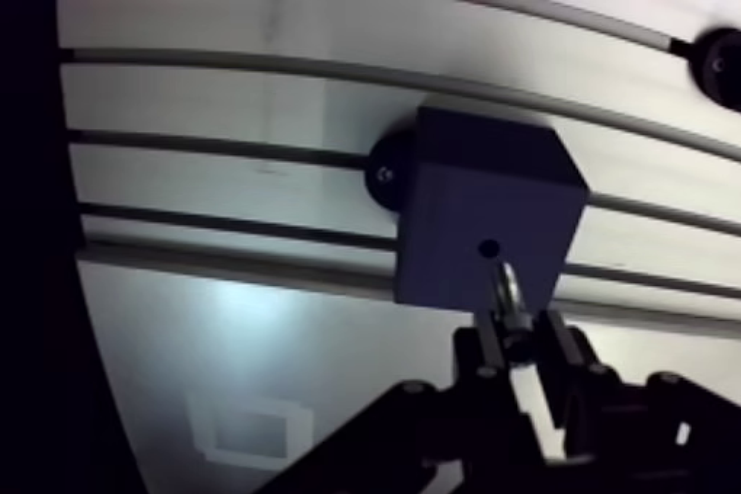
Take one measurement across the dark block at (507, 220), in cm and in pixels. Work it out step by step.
Actual size ≈ 7.6 cm
Edge pixels: (405, 203), (575, 232)
Size in the image = √((575 - 405)² + (232 - 203)²) = 172 px
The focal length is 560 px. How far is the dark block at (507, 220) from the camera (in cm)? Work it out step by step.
Depth = focal length · actual size / size in the image = 560 · 7.6 / 172 = 24.7 cm
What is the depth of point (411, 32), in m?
0.254
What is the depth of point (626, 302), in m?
0.359
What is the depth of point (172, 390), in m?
0.386
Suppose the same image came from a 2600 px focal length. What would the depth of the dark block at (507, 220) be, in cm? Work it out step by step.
Depth = focal length · actual size / size in the image = 2600 · 7.6 / 172 = 114.9 cm
